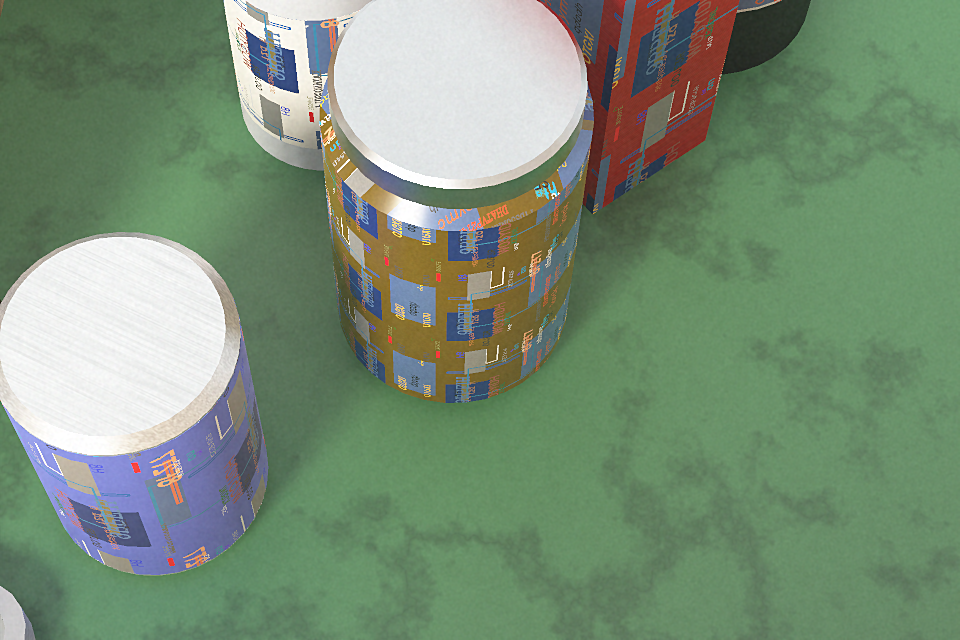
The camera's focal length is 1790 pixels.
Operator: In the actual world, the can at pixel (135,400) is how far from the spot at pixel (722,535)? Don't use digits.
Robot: Twenty-two centimetres.
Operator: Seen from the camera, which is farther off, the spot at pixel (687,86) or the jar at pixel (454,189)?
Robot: The spot at pixel (687,86).
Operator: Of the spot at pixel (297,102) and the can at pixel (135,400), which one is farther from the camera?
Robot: The spot at pixel (297,102).
